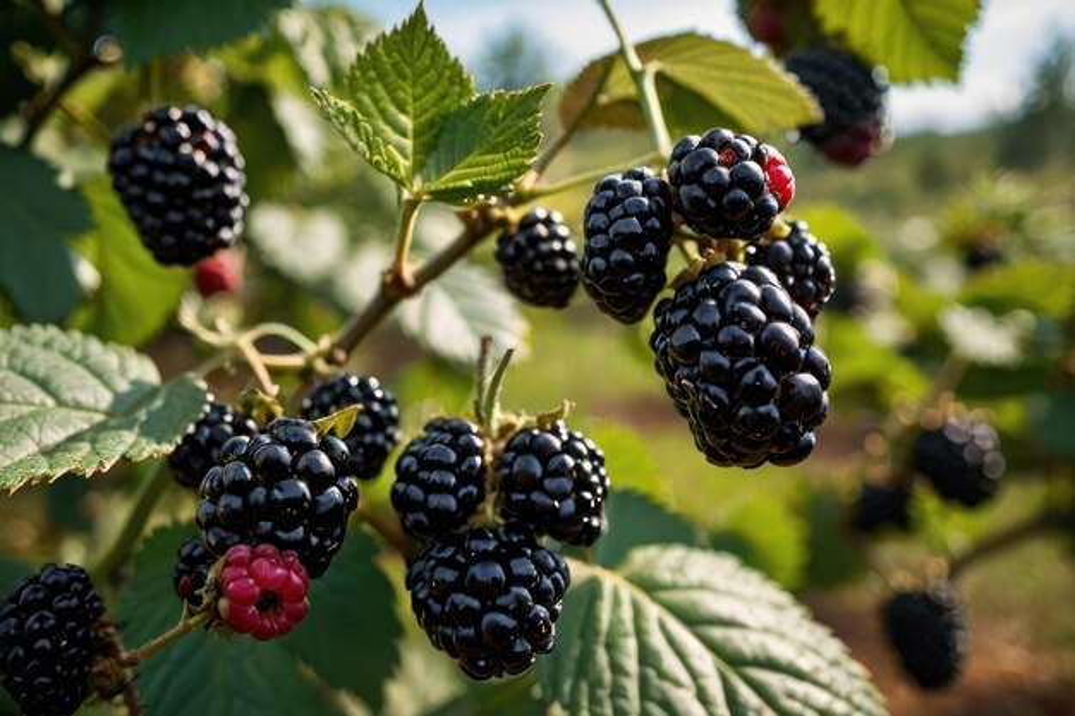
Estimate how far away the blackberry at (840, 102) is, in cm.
37.3
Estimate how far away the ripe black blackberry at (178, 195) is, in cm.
32.3
